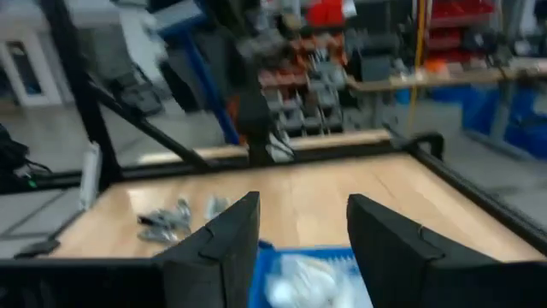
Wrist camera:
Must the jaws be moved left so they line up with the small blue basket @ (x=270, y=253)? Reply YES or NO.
YES
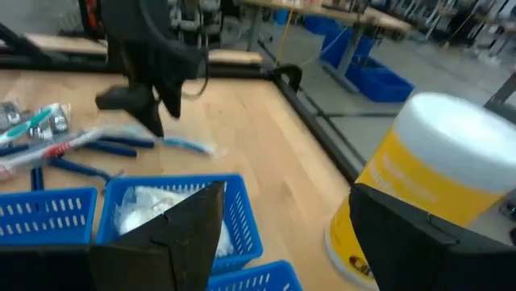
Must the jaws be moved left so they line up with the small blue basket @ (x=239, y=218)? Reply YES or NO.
YES
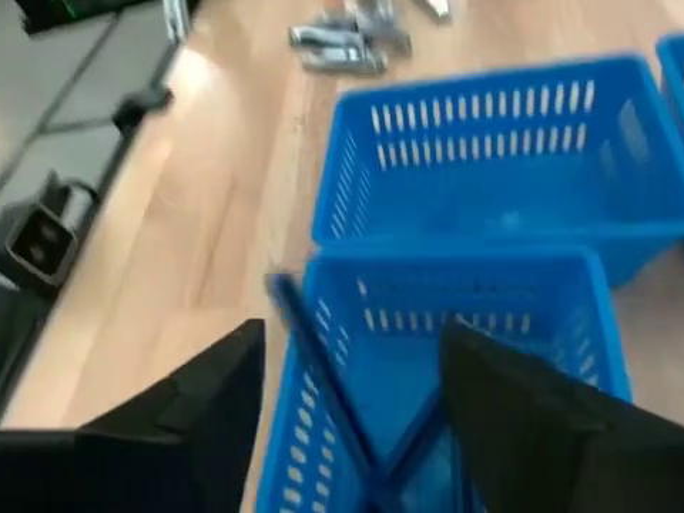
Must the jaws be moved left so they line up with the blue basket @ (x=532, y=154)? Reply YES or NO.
NO
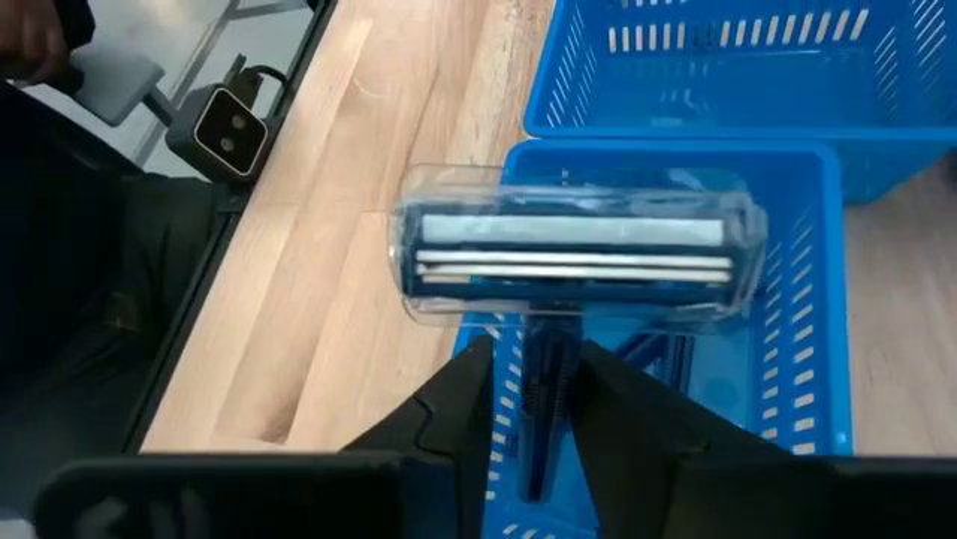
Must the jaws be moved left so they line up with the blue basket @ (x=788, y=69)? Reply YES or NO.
NO
